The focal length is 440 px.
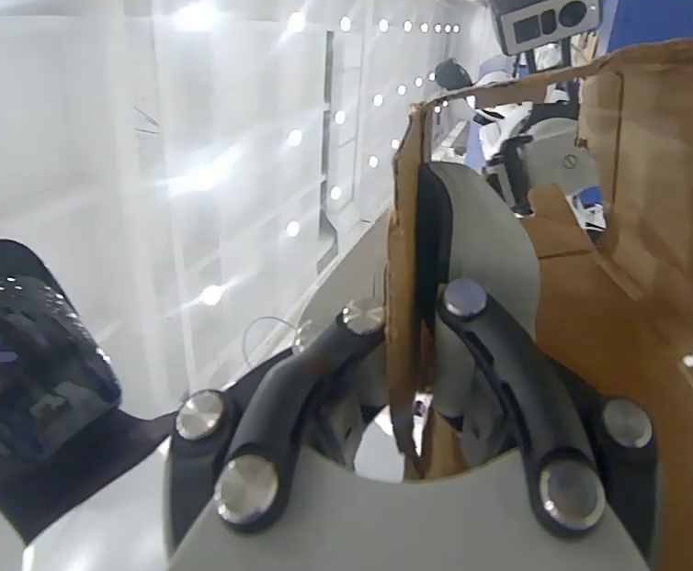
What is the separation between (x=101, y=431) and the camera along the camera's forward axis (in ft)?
1.47

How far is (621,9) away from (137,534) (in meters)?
1.40

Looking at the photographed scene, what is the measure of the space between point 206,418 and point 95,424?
16.94 inches

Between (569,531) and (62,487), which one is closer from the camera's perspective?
(569,531)

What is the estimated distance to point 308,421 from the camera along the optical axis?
0.249ft

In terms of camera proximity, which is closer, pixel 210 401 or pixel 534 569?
pixel 534 569

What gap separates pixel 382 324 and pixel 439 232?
26 mm

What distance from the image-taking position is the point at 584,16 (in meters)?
0.22

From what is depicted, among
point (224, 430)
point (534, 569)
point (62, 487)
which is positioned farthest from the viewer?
point (62, 487)

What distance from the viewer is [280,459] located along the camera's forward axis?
68 mm

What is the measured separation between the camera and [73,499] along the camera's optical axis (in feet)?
1.34

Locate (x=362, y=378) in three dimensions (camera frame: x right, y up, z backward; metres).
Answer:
(0.005, -0.017, -0.087)

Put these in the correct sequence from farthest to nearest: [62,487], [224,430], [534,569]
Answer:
[62,487] → [224,430] → [534,569]

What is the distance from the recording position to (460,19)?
596.2cm

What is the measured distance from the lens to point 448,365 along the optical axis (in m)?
0.09

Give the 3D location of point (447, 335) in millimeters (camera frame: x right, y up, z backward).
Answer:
(21, -9, -85)

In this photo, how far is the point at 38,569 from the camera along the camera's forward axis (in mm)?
381

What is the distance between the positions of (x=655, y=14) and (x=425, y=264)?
4.424 ft

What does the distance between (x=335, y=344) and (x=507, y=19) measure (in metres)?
0.25

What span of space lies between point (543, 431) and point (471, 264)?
0.04m

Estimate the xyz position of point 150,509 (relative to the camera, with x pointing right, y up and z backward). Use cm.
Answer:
(-13.7, -15.8, -36.3)

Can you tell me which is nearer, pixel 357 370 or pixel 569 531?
pixel 569 531

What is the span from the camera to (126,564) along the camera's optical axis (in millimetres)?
340
